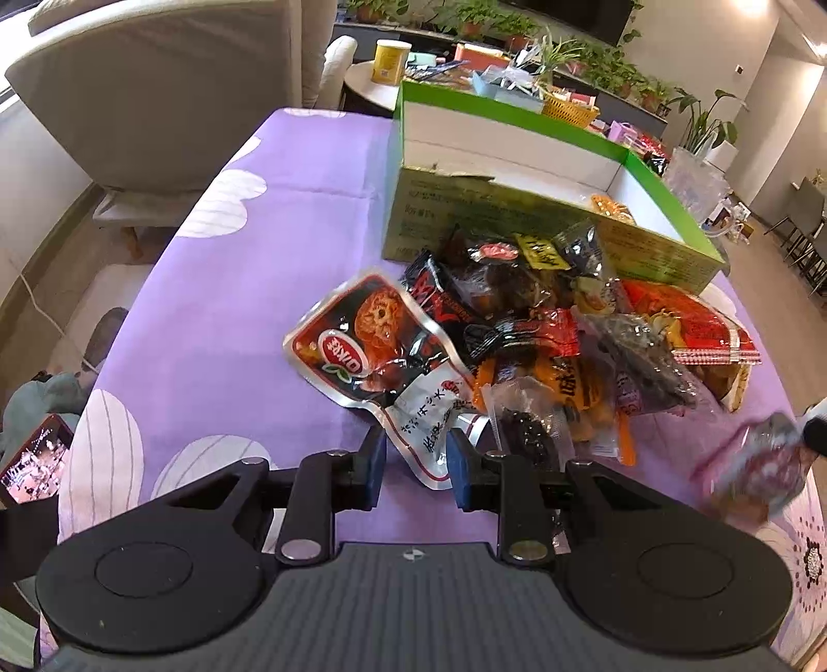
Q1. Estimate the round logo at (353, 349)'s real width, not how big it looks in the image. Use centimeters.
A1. 1.5 centimeters.

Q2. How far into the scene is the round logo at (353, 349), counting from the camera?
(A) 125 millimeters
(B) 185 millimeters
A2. (B) 185 millimeters

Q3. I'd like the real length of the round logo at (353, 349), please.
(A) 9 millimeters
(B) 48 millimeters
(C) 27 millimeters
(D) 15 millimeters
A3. (C) 27 millimeters

